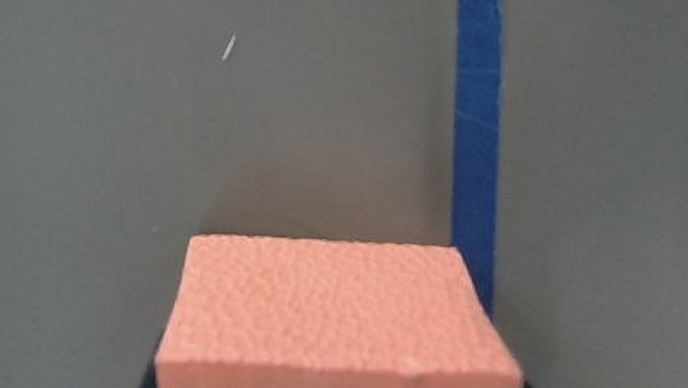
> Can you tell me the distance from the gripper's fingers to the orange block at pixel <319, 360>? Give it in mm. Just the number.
50
